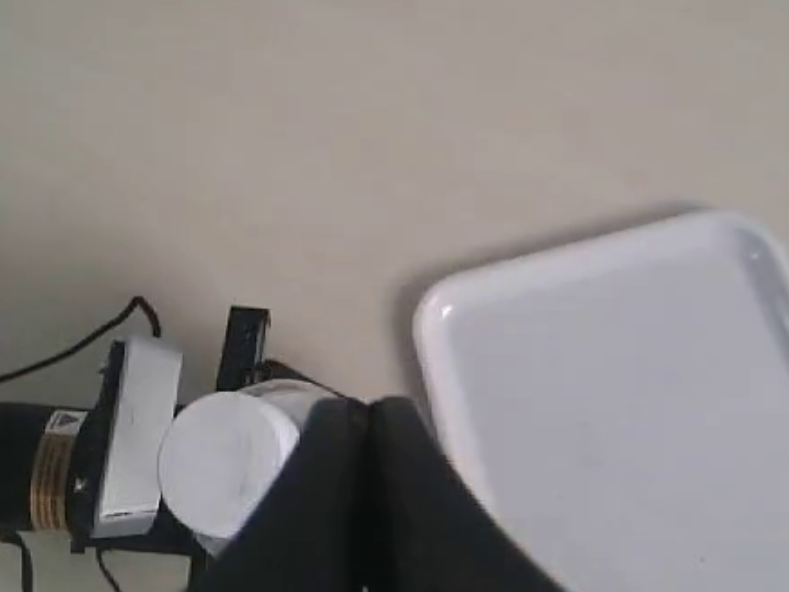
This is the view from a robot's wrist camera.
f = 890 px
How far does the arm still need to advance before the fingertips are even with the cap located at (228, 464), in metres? About 0.130 m along the axis.
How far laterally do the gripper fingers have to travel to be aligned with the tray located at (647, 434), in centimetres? Looks like 14.9 cm to the right.
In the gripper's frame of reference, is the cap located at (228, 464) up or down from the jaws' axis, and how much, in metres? It's 0.093 m down.
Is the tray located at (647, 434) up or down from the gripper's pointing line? Move the gripper down.
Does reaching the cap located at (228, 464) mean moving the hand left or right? Going by the photo, left.
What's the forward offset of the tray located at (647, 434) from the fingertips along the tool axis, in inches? Close to 11.2 in.
